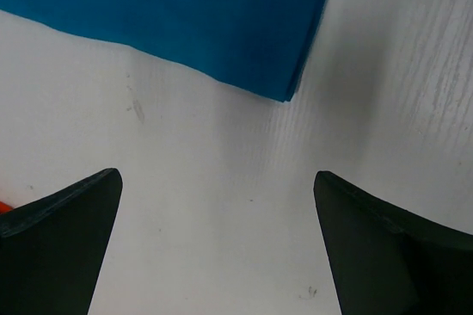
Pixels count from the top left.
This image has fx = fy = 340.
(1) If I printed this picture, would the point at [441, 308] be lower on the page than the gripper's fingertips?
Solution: yep
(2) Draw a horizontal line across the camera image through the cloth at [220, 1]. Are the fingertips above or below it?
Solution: below
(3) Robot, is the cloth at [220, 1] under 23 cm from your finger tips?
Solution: yep
